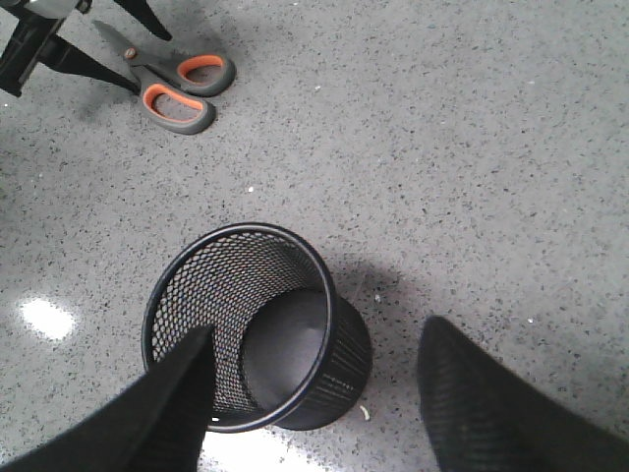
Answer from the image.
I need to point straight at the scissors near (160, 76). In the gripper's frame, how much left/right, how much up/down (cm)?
13.2 left / 4.5 up
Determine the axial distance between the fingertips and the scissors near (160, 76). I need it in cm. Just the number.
34.1
